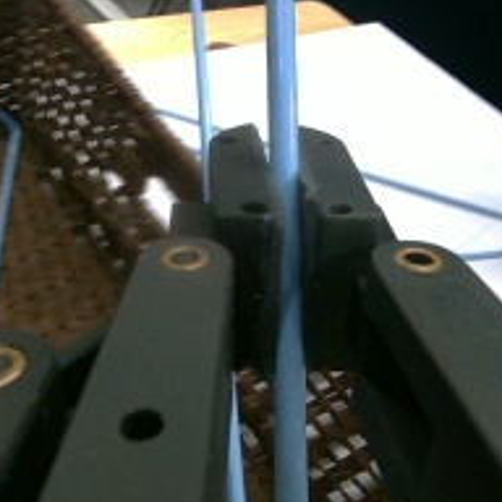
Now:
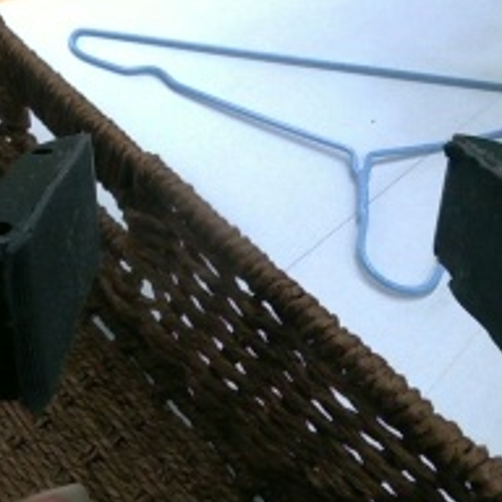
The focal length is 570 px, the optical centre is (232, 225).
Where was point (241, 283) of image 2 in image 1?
hidden
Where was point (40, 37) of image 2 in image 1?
hidden
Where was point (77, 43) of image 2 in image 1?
hidden
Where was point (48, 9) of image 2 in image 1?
hidden
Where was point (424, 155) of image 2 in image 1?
hidden
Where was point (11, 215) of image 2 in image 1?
on the gripper
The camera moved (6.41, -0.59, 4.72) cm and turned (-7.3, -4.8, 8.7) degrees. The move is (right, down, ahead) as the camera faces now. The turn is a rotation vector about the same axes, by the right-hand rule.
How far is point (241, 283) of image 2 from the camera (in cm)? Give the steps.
In image 1: hidden, so can't triangulate
Depth by eye: about 17.5 cm
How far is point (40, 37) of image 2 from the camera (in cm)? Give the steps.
In image 1: hidden, so can't triangulate
Depth by eye: about 39.7 cm
